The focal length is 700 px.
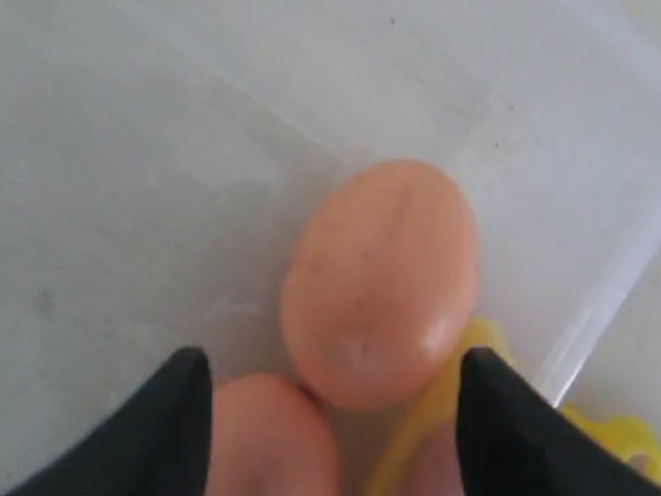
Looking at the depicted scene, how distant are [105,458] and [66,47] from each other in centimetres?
10.7

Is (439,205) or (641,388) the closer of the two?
(439,205)

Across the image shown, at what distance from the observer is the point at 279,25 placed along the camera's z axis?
16.9 cm

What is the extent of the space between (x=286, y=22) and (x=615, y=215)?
0.108 m

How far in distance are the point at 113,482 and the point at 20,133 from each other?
0.105 m

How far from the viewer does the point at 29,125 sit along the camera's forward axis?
16.0 cm

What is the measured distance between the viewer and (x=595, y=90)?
19.4cm

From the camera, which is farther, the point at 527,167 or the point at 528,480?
the point at 527,167

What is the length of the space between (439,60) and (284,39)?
0.136 ft

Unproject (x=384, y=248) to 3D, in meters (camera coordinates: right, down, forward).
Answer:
(0.011, 0.000, 0.144)

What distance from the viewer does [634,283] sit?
8.13 inches

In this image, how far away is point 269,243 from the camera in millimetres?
177

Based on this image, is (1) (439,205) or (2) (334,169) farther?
(2) (334,169)

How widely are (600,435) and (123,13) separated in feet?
0.519

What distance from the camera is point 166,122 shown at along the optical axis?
0.547ft

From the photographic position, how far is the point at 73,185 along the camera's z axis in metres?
0.164

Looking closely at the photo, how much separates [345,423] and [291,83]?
8.6 cm

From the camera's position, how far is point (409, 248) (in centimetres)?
14.4

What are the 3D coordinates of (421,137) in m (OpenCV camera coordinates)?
(0.024, -0.029, 0.183)

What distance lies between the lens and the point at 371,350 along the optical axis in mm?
145

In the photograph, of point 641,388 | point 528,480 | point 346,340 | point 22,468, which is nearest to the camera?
point 528,480

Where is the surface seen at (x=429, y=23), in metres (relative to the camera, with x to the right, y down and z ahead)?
(0.026, -0.058, 0.179)

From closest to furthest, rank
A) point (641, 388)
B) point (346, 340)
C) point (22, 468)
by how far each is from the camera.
point (346, 340)
point (22, 468)
point (641, 388)
